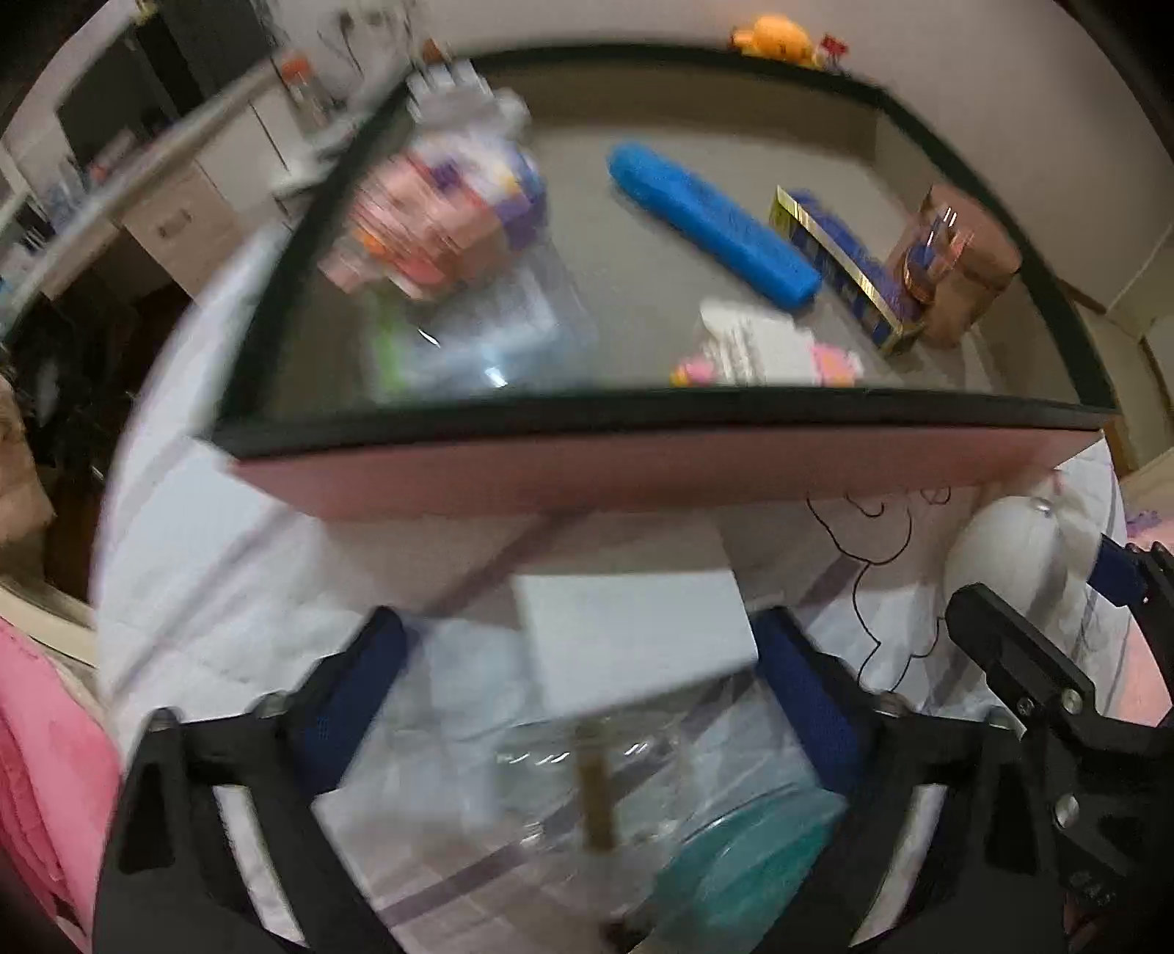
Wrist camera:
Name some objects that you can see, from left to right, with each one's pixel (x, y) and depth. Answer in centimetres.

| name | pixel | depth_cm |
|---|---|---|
| clear plastic container | [529, 326] | 10.3 |
| clear plastic container | [600, 806] | 8.9 |
| blue marker | [663, 188] | 14.6 |
| blue gold small box | [889, 318] | 12.2 |

